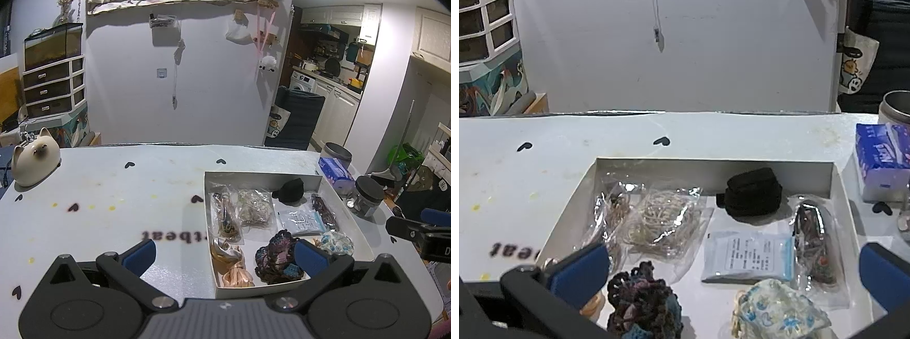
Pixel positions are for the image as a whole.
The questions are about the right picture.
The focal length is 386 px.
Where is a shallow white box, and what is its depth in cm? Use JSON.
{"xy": [713, 168], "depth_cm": 49.2}
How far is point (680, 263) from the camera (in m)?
0.41
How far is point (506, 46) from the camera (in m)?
1.14
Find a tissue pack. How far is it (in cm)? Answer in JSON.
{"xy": [885, 156], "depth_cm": 46.9}
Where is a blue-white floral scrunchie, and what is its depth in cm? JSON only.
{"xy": [780, 315], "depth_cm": 29.5}
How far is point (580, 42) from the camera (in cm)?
125.2
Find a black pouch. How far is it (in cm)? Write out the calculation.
Position in the image: (752, 192)
Endpoints: (721, 205), (782, 186)
Size in the image = sqrt((782 - 721)**2 + (205 - 186)**2) = 64 px
Physical size ~ 7.6 cm
Distance = focal length * physical size / size in the image = 386 * 7.6 / 64 = 45.8 cm
